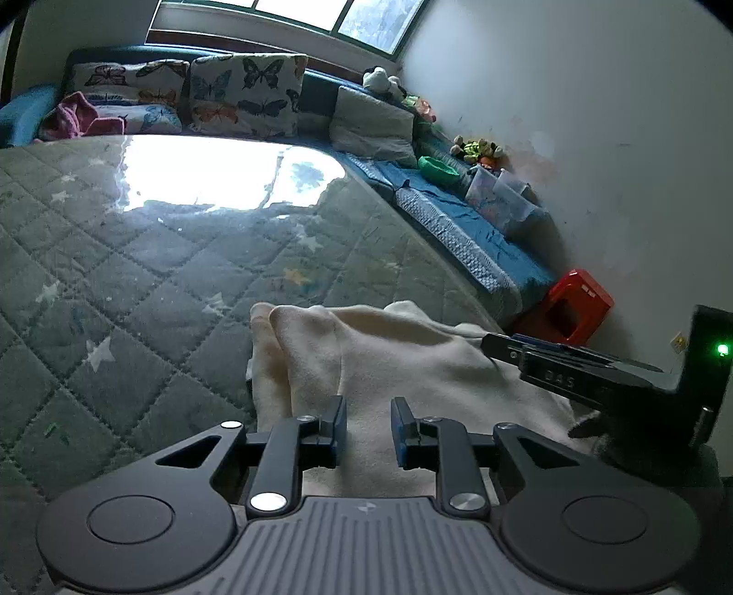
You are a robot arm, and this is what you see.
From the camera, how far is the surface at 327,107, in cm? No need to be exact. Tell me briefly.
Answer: The camera is separated from the surface at 327,107 by 166cm.
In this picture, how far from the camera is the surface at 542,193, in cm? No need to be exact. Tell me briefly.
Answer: Along the camera's viewing axis, the surface at 542,193 is 169cm out.
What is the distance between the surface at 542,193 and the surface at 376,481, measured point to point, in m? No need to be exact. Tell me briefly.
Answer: A string stretched from the surface at 542,193 to the surface at 376,481 would measure 2.02m.
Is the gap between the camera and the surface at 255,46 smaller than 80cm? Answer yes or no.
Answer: No
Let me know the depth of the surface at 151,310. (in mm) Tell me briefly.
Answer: The depth of the surface at 151,310 is 192mm.
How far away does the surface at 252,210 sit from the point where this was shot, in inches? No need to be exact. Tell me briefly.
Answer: Looking through the camera, the surface at 252,210 is about 13in away.
